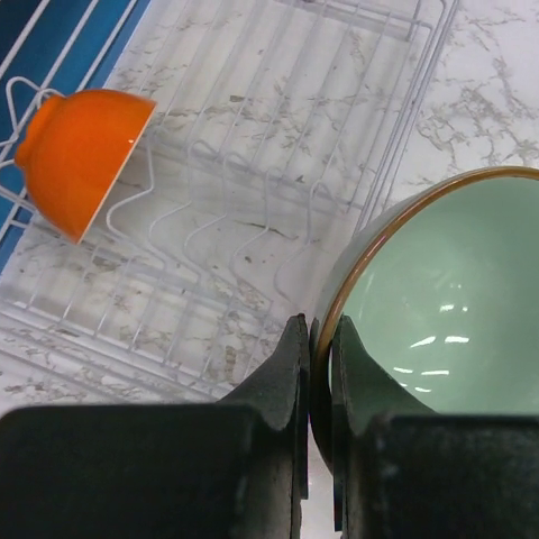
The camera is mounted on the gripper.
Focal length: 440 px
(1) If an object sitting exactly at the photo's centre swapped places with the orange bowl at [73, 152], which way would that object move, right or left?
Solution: left
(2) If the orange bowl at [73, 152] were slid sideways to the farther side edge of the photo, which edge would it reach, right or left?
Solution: right
